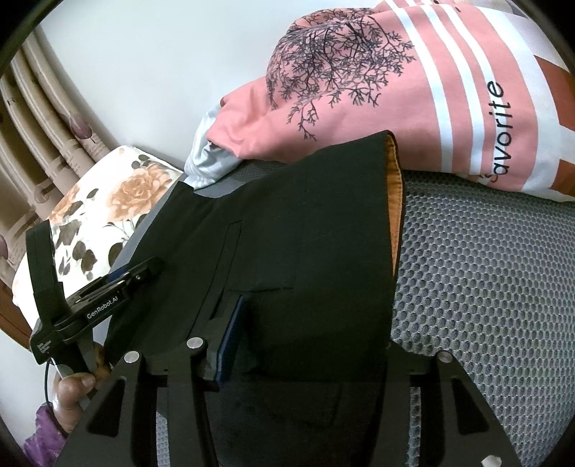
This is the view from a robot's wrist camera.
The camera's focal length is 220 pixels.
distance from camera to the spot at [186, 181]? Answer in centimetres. Approximately 35.4 cm.
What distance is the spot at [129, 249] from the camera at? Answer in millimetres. 332 mm, roughly.
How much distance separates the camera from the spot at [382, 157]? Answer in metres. That's 0.094 m.
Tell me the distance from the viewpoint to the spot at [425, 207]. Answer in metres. I'd estimate 0.136 m.
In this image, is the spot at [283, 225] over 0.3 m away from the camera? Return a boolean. false
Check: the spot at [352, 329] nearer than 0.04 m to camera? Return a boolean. false
